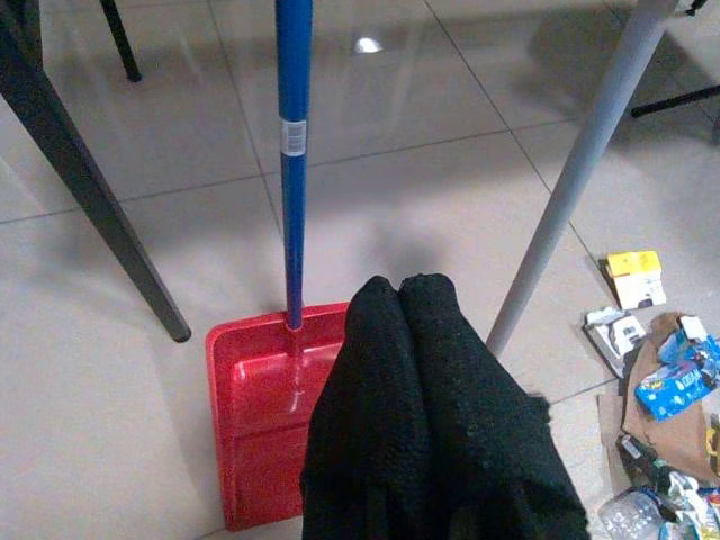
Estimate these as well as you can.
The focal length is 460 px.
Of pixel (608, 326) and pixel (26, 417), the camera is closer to pixel (26, 417).
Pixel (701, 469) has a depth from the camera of 655 mm.
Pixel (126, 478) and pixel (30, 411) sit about 157 mm from each other.
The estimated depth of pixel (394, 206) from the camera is 821 mm.
